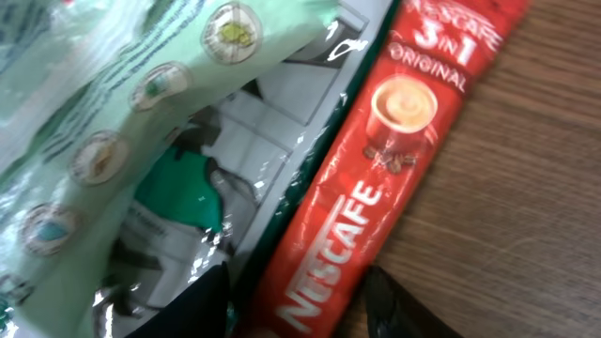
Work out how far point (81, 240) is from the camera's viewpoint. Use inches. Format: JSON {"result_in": 2.9}
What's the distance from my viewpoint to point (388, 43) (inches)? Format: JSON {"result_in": 3.6}
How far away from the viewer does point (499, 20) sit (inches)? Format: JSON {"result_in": 3.7}
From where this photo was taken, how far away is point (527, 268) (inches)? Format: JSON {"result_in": 3.7}
